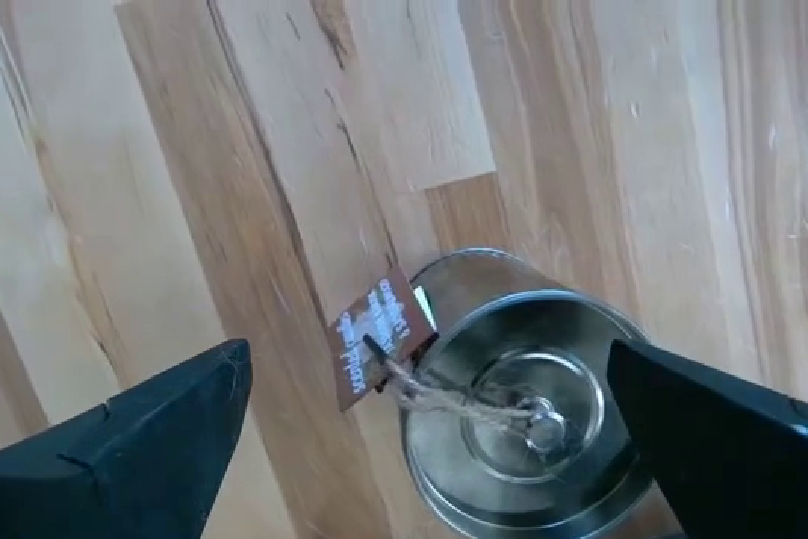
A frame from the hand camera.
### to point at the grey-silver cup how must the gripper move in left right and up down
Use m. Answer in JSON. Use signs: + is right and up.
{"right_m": 0.030, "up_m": -0.048}

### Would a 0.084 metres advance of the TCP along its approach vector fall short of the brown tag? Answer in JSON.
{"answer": false}

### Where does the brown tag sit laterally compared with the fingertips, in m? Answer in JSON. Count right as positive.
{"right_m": -0.013}

